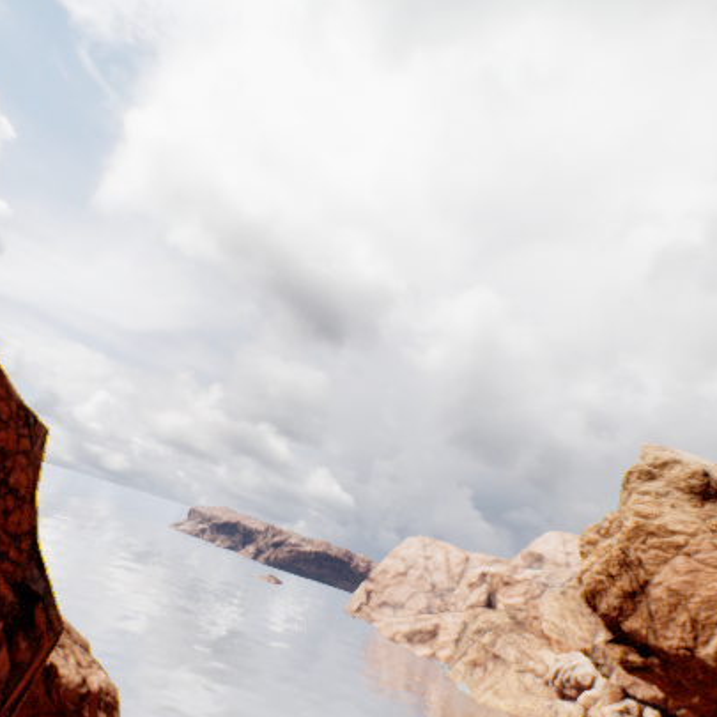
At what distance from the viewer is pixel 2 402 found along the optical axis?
8659 millimetres

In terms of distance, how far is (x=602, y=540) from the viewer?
6286 centimetres

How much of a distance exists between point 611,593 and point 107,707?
55.4 metres

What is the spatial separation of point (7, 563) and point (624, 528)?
61493 millimetres

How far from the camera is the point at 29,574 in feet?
25.4

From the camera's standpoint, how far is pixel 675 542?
181ft

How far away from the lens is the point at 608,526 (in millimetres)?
63407

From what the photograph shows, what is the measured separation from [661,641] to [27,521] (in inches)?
2315

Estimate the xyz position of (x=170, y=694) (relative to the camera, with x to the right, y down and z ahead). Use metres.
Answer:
(-20.19, 36.23, 54.46)

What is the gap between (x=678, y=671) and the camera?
50.9 meters

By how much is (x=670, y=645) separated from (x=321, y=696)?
142 ft

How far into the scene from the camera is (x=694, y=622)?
162ft

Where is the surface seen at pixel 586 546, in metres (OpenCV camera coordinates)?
(24.99, 21.42, 64.10)

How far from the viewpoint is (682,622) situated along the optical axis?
50.3 metres

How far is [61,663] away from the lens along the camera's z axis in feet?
46.0

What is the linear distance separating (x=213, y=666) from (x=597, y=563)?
159 feet

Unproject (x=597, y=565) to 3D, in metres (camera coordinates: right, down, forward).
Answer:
(24.43, 22.00, 59.66)

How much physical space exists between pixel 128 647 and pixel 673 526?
62996mm
